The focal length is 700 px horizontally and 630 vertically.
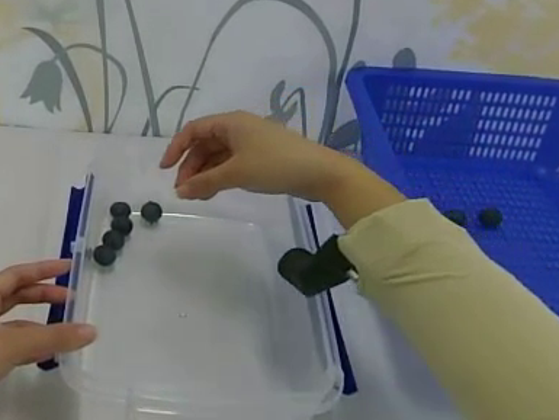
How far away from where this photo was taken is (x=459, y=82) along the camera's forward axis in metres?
0.77

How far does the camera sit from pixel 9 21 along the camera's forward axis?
0.62 meters

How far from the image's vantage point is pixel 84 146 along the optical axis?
0.72 m

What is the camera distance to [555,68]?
30.68 inches

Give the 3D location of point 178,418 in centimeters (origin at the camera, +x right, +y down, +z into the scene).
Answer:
(-7.2, 15.8, 51.9)

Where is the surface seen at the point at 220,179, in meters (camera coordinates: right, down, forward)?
(-0.042, -0.024, 0.515)

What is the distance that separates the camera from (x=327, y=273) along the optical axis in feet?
1.62

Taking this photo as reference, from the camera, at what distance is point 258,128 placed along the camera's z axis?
0.51 m

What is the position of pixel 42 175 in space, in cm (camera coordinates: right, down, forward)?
(-22.7, -3.3, 65.8)

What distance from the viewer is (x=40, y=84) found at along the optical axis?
2.247ft

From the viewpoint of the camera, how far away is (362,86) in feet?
2.34

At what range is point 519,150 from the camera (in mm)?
830
